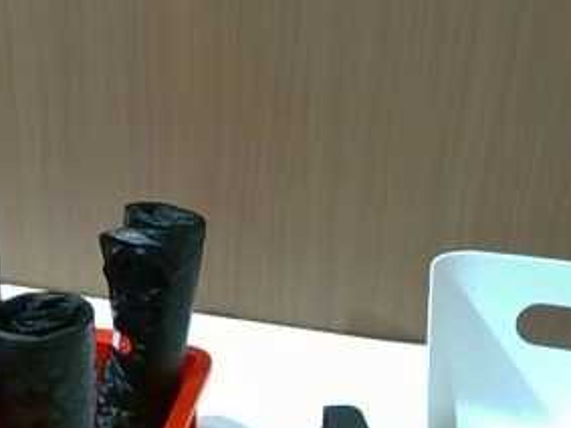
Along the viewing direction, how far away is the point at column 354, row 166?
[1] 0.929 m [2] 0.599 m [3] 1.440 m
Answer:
[2]
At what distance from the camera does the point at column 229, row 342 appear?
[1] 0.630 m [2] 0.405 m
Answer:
[1]
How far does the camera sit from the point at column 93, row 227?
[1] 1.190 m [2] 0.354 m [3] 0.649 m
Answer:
[3]
